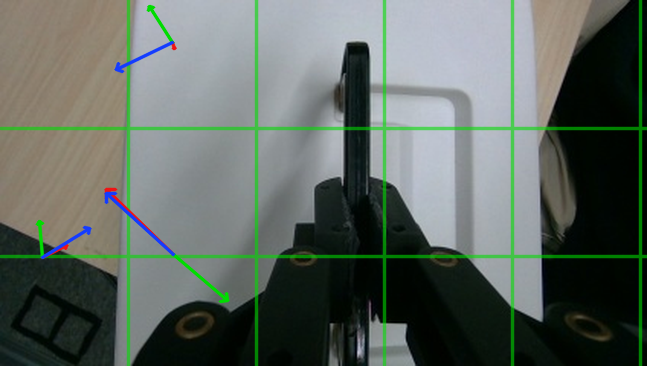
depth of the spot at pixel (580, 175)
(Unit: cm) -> Approx. 34.9 centimetres
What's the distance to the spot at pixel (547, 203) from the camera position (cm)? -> Approx. 36.1 centimetres
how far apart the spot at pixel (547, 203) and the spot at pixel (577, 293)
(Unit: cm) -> Approx. 10.8 centimetres
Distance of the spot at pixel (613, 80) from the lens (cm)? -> Approx. 32.7 centimetres
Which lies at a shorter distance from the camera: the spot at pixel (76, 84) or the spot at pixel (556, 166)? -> The spot at pixel (76, 84)
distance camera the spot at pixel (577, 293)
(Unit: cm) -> Approx. 36.7 centimetres
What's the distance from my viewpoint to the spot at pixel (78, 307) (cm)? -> Approx. 91.5 centimetres
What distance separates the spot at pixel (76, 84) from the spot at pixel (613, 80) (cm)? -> Approx. 50.4 centimetres
